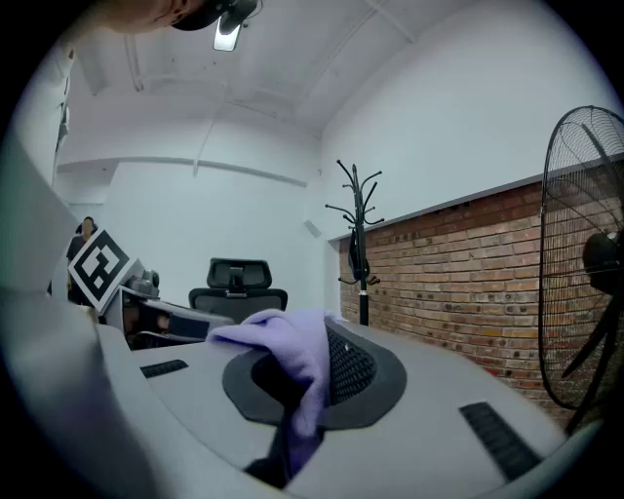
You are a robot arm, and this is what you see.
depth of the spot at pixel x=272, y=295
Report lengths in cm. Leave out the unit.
72.6
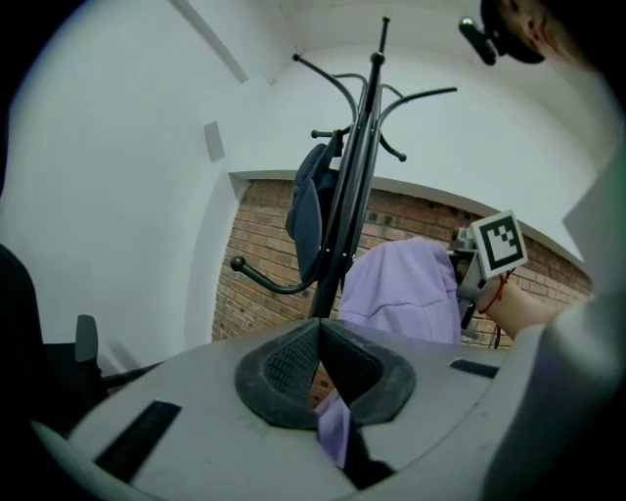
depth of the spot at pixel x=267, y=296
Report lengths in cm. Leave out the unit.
70.5
